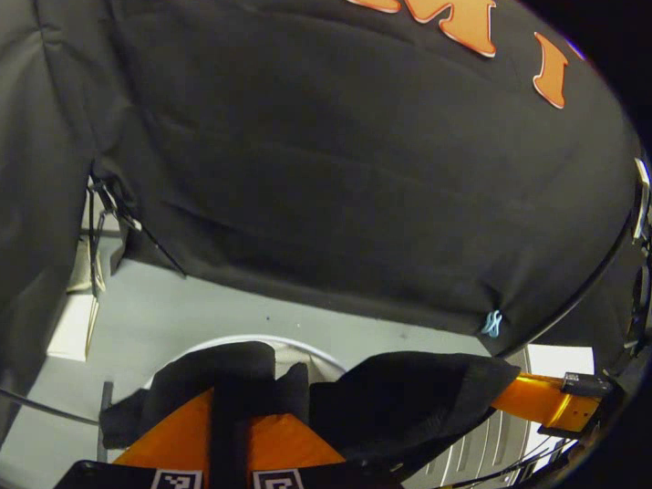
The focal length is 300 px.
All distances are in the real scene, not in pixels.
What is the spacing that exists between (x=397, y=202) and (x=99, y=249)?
930 millimetres

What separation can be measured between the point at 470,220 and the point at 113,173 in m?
0.98

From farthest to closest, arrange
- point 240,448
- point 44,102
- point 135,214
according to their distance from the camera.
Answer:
point 135,214
point 44,102
point 240,448

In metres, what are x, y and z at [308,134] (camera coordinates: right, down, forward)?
(-0.022, -0.265, 0.589)

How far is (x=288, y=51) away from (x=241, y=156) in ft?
0.99

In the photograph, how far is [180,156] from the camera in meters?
0.63

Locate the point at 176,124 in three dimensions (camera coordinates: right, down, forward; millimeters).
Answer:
(-323, -331, 565)

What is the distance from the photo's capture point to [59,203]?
52.0 centimetres

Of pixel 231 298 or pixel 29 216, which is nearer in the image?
pixel 29 216

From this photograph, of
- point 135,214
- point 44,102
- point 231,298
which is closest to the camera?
point 44,102

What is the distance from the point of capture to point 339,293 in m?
0.98

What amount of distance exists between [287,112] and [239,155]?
0.547 ft

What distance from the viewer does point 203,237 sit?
32.03 inches

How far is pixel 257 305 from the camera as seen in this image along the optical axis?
930 millimetres

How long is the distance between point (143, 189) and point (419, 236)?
779 mm

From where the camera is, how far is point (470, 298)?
39.17 inches

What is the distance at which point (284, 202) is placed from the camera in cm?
72.4

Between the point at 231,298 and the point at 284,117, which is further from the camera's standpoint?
the point at 231,298

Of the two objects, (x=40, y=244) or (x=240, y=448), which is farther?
(x=40, y=244)

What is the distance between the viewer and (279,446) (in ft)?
0.27

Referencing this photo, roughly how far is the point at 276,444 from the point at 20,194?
0.78 meters

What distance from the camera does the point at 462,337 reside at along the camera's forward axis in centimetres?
121.1

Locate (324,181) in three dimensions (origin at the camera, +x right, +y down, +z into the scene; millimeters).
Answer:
(2, -167, 674)
